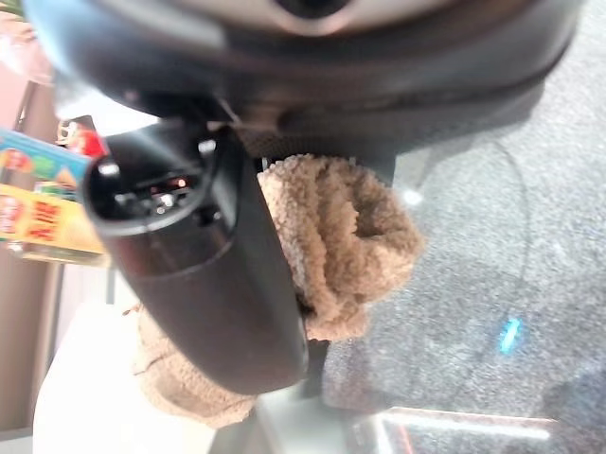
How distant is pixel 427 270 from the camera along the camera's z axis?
492 mm

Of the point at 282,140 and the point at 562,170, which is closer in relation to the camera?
the point at 282,140

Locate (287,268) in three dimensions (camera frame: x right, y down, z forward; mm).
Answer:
(-4, 10, 83)

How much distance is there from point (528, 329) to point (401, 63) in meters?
0.473

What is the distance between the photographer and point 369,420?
1.601 feet

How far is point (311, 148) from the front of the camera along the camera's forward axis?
0.270 feet

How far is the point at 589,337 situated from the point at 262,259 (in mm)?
479

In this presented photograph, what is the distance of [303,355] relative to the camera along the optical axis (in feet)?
0.301

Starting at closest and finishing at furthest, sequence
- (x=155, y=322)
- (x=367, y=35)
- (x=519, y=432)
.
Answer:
(x=367, y=35), (x=155, y=322), (x=519, y=432)

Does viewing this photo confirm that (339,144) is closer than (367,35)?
No

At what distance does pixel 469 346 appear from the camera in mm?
424

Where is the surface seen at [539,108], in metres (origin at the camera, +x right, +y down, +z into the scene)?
(0.369, -0.197, 0.443)

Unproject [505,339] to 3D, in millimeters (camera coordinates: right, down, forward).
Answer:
(285, 147, 401)

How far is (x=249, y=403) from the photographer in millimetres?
143

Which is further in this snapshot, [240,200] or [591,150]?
[591,150]

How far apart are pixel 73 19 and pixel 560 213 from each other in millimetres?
534

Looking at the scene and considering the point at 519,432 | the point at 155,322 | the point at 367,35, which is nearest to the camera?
the point at 367,35

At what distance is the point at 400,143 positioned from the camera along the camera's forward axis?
8.0 cm

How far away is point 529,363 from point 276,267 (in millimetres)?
462

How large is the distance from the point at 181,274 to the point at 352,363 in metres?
0.551

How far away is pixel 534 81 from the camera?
0.210 ft

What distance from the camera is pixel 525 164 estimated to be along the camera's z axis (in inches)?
17.28
